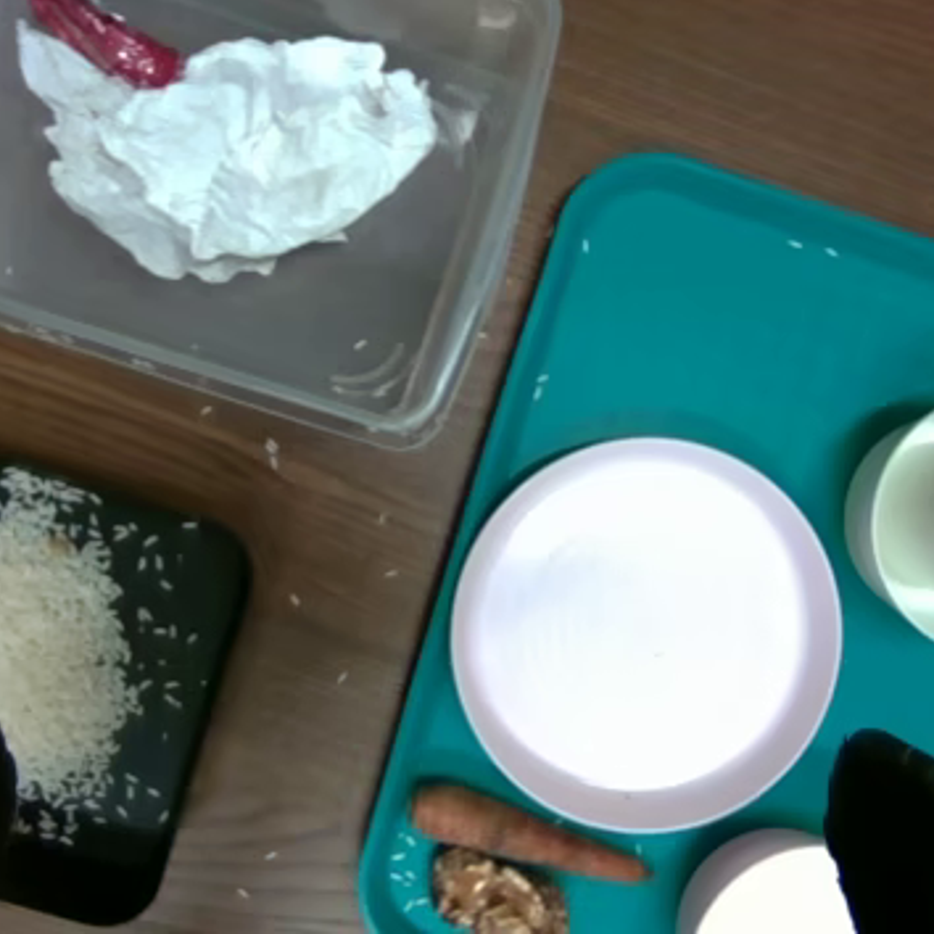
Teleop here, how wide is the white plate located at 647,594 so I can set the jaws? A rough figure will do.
Around 19 cm across.
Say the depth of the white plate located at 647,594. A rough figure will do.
I'd say 42 cm.
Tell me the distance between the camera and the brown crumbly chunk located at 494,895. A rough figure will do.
That's 40 cm.
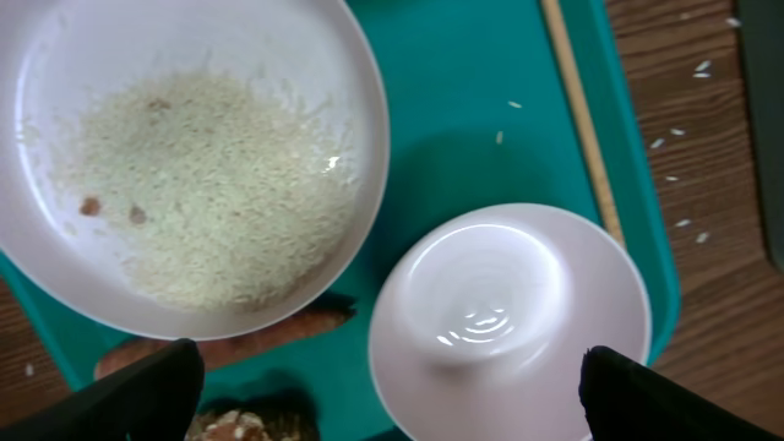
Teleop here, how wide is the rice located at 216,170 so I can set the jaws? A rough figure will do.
Around 13 cm across.
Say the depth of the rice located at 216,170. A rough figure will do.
I'd say 19 cm.
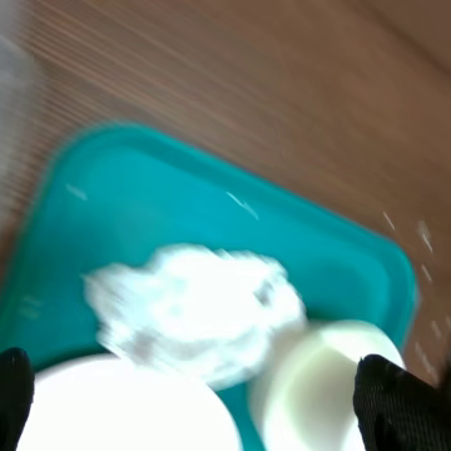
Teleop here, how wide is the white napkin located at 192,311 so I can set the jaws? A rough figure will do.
Around 13 cm across.
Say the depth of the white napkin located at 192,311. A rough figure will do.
I'd say 26 cm.
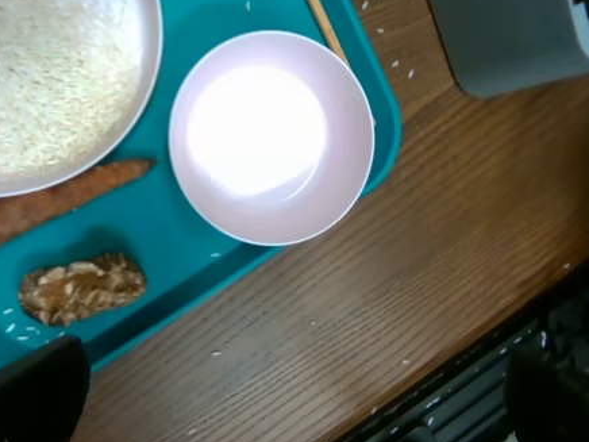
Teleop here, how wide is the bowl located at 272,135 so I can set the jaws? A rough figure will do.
Around 12 cm across.
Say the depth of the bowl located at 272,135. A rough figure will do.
I'd say 29 cm.
